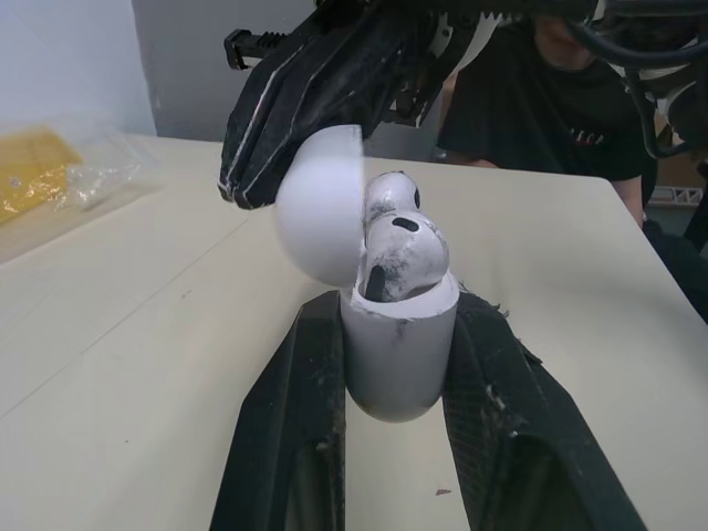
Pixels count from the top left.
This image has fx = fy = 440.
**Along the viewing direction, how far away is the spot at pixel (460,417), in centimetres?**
7.2 cm

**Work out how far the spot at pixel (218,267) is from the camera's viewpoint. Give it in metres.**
0.343 m

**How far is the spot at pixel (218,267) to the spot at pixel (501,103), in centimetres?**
73.7 cm

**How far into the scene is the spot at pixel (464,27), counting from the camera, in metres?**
0.134 m

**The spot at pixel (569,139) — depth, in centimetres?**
87.4 cm

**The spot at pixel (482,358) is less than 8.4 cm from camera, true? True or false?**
true

